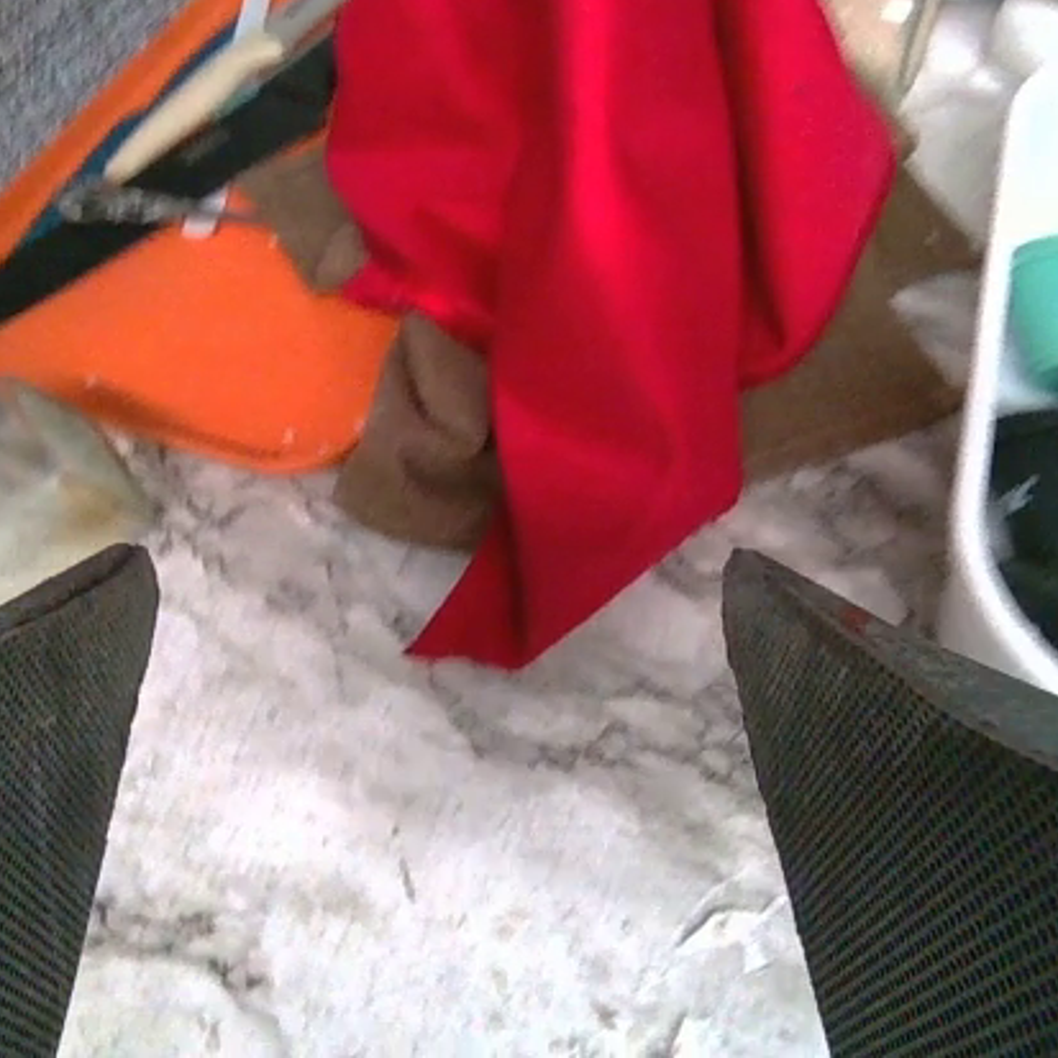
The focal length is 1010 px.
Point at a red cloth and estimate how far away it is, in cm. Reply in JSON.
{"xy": [608, 154], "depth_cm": 24.4}
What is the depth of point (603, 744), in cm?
26.7
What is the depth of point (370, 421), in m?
0.307
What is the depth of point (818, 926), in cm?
11.1
